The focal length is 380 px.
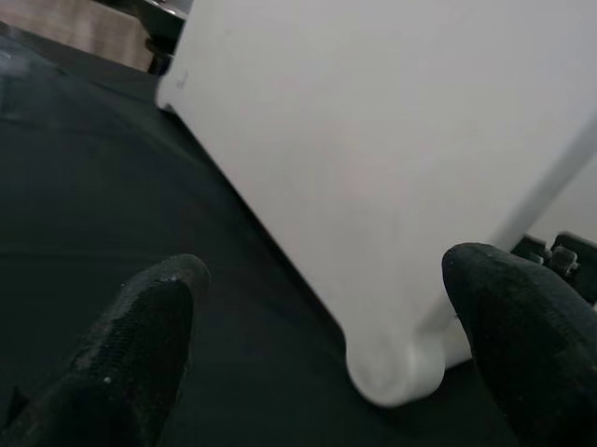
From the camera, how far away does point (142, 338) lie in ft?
0.226

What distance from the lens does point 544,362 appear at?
0.211 ft

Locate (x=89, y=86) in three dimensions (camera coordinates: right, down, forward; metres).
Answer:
(-0.298, -0.192, 0.532)

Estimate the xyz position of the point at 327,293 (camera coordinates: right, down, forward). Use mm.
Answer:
(21, 54, 285)

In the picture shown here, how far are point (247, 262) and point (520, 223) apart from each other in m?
0.210

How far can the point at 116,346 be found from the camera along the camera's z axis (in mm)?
64

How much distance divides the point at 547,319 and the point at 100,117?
51.7cm

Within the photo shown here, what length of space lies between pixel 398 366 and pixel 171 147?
1.204ft

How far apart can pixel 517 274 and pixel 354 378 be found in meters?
0.212

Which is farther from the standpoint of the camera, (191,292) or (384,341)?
(384,341)

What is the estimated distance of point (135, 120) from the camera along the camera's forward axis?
0.492m

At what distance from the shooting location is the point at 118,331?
6.8 centimetres

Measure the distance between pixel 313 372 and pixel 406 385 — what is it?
2.44 inches

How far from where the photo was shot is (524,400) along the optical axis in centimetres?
6.9

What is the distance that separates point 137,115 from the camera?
51.0 cm

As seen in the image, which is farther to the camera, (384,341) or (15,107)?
(15,107)

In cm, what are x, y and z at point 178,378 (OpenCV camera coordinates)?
(-2.6, 3.4, 8.1)

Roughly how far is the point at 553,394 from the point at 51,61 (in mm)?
675

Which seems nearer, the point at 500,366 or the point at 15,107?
the point at 500,366

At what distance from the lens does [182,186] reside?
39.9 cm

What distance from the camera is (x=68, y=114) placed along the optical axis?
0.441m

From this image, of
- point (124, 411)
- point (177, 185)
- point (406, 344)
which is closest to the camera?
point (124, 411)

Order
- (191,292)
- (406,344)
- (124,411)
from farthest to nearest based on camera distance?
(406,344) → (191,292) → (124,411)
